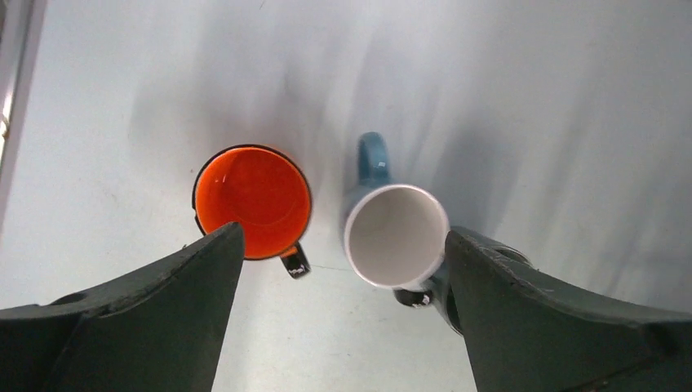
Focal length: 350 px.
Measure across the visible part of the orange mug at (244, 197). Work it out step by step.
Physical size ≈ 9.0 cm
Endpoints: (196, 178), (307, 223)
Size in the image = √((307 − 196)² + (223 − 178)²) = 120 px
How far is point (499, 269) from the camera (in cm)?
9.9
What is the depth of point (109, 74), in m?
0.303
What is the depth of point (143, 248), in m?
0.334
